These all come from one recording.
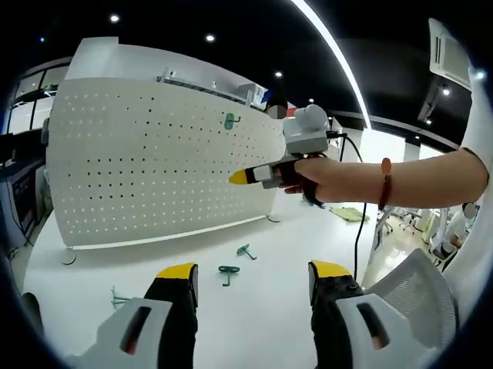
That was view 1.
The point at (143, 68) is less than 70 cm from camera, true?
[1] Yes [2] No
2
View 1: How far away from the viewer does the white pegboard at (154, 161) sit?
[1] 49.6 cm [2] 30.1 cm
2
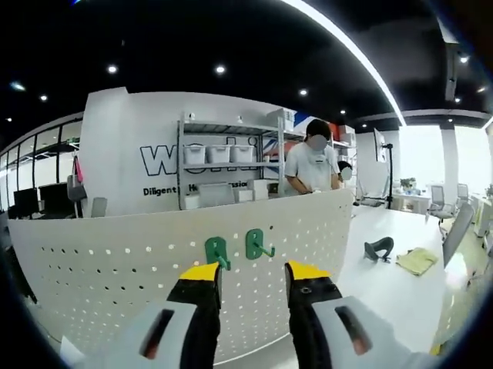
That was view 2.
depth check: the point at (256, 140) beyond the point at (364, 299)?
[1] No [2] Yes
2
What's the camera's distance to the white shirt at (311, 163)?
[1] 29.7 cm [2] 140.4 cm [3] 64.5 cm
2
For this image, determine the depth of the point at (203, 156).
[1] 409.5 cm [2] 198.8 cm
2
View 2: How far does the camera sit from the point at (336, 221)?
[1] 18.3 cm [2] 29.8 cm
2
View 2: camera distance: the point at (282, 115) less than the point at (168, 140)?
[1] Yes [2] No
2
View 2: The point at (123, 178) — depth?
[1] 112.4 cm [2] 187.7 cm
2
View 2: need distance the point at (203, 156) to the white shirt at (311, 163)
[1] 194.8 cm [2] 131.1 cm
2
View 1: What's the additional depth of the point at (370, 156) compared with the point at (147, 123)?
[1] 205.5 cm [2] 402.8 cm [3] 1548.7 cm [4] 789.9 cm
2
